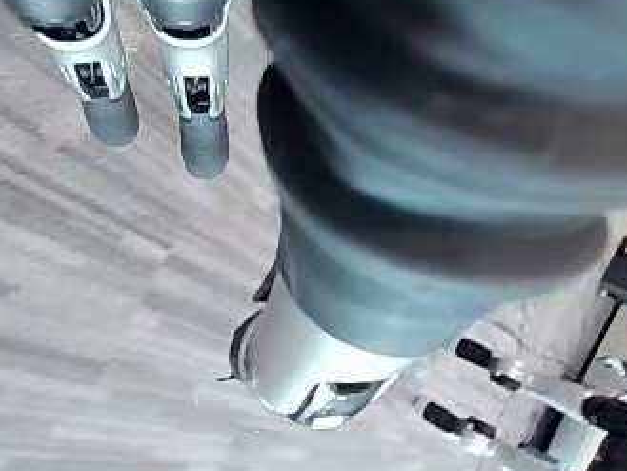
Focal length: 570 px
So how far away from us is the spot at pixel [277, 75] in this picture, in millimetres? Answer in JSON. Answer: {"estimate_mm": 88}
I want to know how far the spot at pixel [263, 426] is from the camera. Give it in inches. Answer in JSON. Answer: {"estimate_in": 55.6}
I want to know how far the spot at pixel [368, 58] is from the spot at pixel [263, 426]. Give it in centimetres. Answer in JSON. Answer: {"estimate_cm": 144.0}
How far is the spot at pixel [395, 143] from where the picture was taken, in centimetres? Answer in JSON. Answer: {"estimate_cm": 7.0}
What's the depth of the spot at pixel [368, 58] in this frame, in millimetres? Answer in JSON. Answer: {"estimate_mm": 65}
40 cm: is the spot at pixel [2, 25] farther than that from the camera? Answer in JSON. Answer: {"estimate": true}
